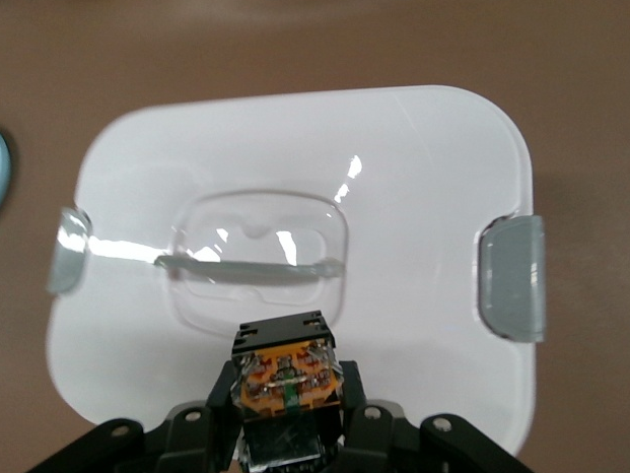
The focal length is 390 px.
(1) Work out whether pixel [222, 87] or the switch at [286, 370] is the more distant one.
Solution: Pixel [222, 87] lies farther out.
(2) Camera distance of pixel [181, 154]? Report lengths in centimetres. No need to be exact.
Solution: I'd say 29 cm.
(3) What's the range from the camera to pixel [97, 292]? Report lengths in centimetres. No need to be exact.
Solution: Roughly 28 cm from the viewpoint.
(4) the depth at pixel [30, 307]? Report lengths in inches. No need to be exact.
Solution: Roughly 20 in.
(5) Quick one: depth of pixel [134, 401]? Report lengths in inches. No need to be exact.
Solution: It's about 10 in away.
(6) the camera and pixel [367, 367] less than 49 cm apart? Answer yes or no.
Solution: Yes.
